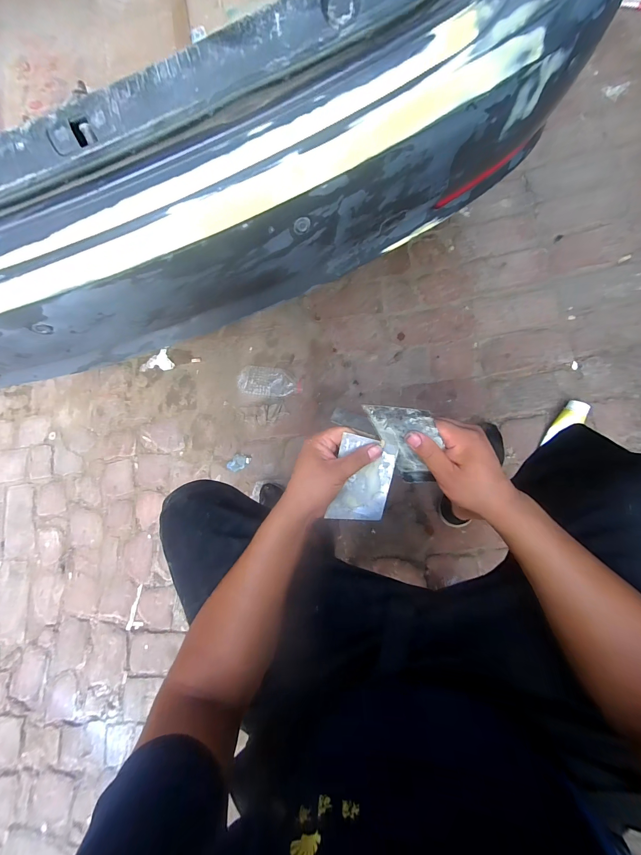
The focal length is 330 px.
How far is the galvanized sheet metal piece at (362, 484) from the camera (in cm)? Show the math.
Edge pixels: (370, 438), (353, 520)
Actual size ≈ 11.2 cm
Size in pixels = √((370 - 353)² + (520 - 438)²) = 84 px
Distance from the camera = focal length × actual size / size in pixels = 330 × 11.2 / 84 = 44.0 cm
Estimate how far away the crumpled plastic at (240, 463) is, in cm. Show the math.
Edge pixels: (247, 455), (231, 471)
Actual size ≈ 7.2 cm
Size in pixels = √((247 - 231)² + (471 - 455)²) = 23 px
Distance from the camera = focal length × actual size / size in pixels = 330 × 7.2 / 23 = 103.3 cm
